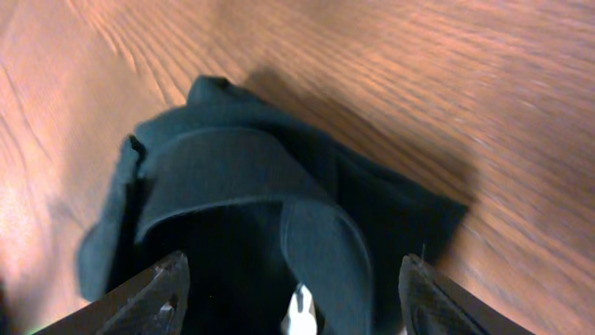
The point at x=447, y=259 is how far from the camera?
16.1 centimetres
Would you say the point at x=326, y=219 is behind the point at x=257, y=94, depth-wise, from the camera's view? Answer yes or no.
No
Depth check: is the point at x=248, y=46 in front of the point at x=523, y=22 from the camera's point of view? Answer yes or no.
No
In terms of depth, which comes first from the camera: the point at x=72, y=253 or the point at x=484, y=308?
The point at x=484, y=308
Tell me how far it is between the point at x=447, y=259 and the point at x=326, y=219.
7.1 centimetres
